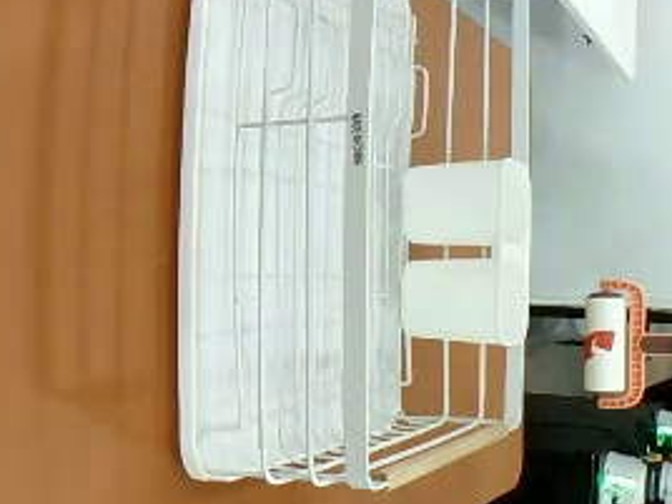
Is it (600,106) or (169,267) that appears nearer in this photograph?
(169,267)

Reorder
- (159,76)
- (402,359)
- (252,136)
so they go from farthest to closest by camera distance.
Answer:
(402,359)
(252,136)
(159,76)

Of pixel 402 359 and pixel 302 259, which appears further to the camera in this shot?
pixel 402 359

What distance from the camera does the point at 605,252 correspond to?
171.7 cm

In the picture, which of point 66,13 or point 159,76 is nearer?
point 66,13

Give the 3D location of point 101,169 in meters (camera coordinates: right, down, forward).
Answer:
(-0.137, -0.049, 0.520)

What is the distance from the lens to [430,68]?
92.6 cm

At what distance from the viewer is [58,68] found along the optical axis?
19.19 inches

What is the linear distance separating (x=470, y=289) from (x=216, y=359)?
24.8 cm

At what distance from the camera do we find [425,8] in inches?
35.95

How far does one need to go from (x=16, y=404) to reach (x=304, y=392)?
0.812 feet

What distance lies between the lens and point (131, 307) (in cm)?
54.5

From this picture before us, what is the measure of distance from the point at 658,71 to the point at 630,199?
256mm

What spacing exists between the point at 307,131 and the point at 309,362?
0.171m

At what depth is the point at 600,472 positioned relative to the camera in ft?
6.179

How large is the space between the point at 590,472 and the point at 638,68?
873 millimetres

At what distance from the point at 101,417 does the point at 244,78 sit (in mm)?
257

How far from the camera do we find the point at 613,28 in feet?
4.661

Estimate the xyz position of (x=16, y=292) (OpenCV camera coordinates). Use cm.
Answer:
(-16.9, 1.8, 46.1)

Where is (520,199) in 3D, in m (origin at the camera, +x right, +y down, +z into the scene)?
(0.156, -0.046, 0.767)

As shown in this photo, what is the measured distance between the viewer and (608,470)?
1.932 m

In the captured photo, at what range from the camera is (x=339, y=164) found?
2.520 feet

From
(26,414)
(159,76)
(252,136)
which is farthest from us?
(252,136)
